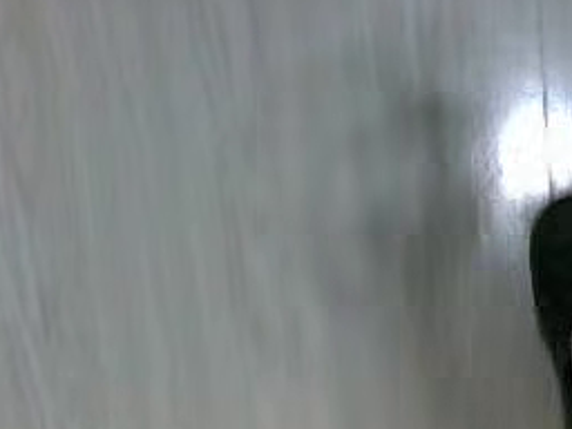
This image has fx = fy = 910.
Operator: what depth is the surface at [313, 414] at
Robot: around 0.675 m
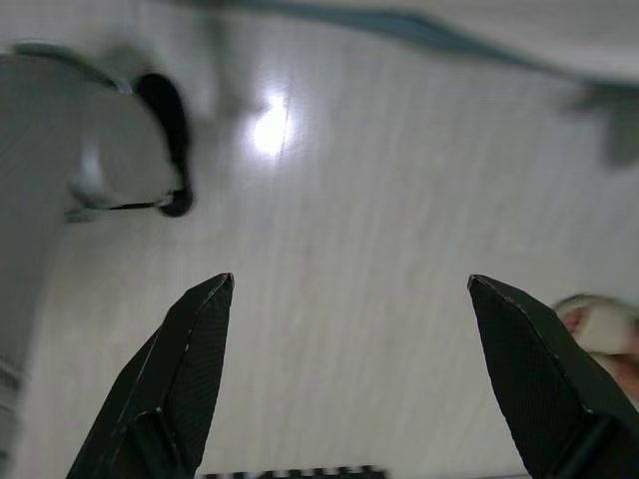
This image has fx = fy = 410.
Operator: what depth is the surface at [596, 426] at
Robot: around 0.065 m
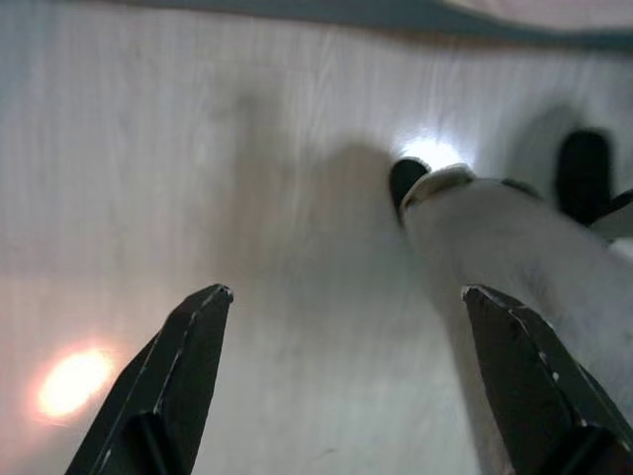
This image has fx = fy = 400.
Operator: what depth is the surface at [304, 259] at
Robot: around 0.654 m
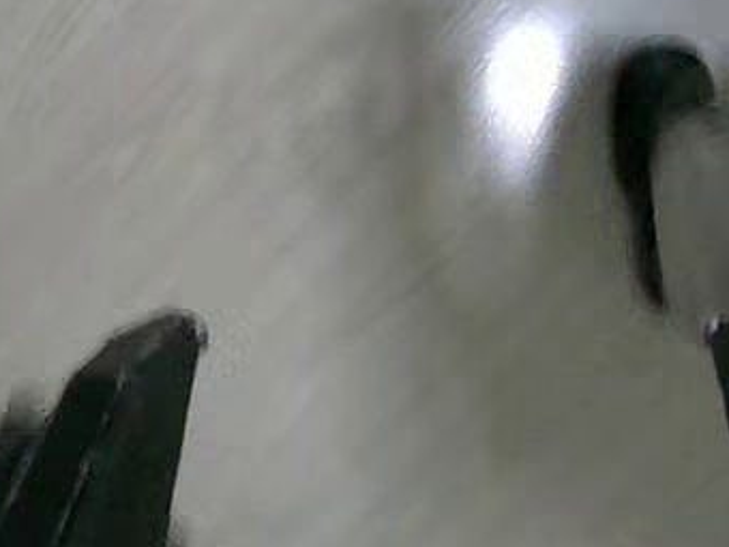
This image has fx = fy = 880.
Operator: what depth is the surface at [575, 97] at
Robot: around 0.630 m
